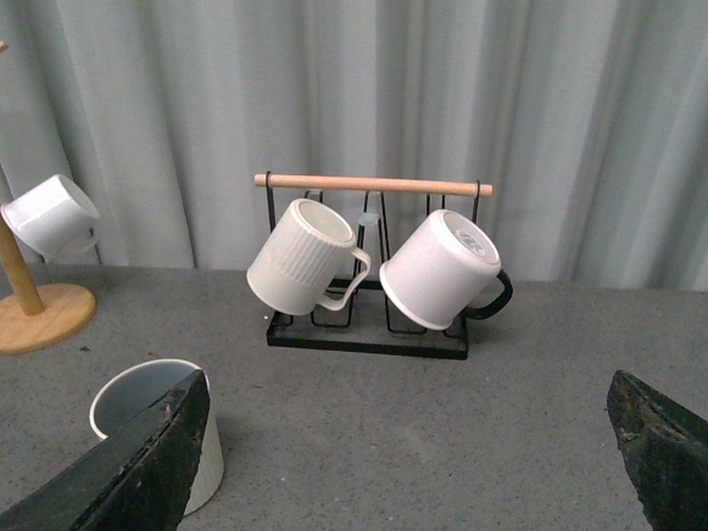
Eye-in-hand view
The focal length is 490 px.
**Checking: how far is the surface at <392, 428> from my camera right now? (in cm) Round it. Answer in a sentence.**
From where the picture was taken, the surface at <392, 428> is about 45 cm away.

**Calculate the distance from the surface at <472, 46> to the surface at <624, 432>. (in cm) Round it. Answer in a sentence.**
The segment joining the surface at <472, 46> and the surface at <624, 432> has a length of 53 cm.

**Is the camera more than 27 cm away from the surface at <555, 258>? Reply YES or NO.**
YES

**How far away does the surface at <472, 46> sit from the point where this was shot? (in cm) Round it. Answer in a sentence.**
Looking through the camera, the surface at <472, 46> is about 54 cm away.

